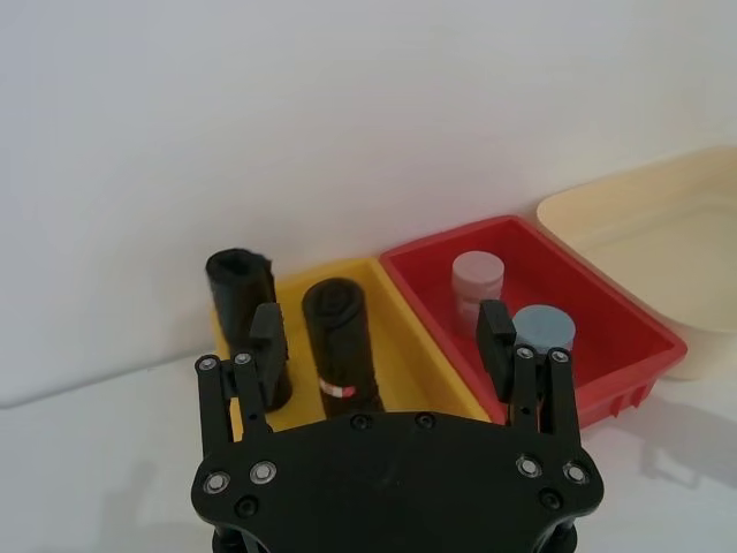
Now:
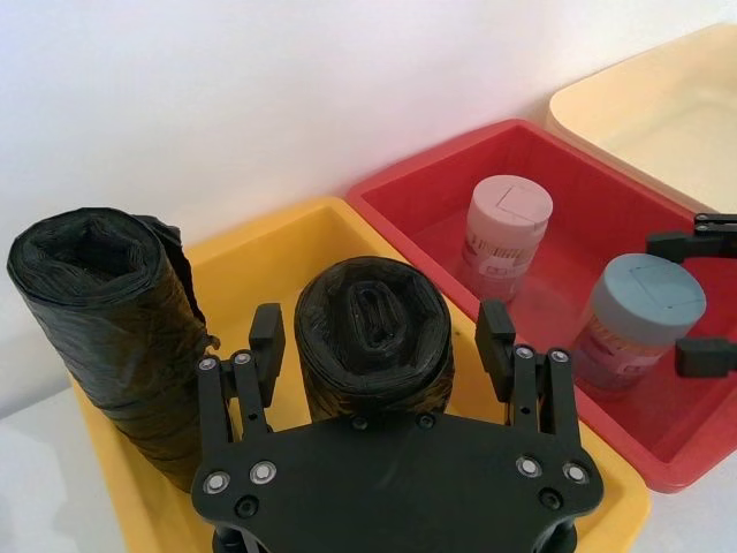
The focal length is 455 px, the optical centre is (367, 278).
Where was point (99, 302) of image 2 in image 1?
[235, 283]
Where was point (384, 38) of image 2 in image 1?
[403, 168]
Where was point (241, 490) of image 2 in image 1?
on the gripper
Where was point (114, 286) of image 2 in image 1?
[241, 278]
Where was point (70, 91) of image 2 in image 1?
[238, 197]
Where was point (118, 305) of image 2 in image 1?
[241, 286]
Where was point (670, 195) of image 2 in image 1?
[597, 274]
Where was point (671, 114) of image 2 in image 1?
[677, 215]
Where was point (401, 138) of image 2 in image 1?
[420, 224]
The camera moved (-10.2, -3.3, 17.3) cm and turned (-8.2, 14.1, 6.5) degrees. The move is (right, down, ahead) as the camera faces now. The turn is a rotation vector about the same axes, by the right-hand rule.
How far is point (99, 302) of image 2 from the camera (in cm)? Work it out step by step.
In image 1: (235, 283)
Lens distortion: small
With the camera's turn undone = (235, 283) rotated by (8.2, -14.1, -6.5) degrees = (98, 238)
Shift in y = 238 - 302 = -64 px
Pixels from centre = 238 - 278 = -40 px
Depth = (focal length × move down - pixels from centre × move ahead) / shift = (455 × (-3.3) - (-40) × 17.3) / (-64) = (-1501.5 - (-692)) / (-64) = -809.5 / (-64) = 12.6 cm
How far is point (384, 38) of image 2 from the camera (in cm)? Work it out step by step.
In image 1: (403, 168)
Lens distortion: small
With the camera's turn undone = (403, 168) rotated by (8.2, -14.1, -6.5) degrees = (272, 97)
Shift in x = 272 - 384 = -112 px
Pixels from centre = 272 - 367 = -95 px
Depth = (focal length × move right - pixels from centre × move ahead) / shift = (455 × (-10.2) - (-95) × 17.3) / (-112) = (-4641 - (-1643.5)) / (-112) = -2997.5 / (-112) = 26.8 cm
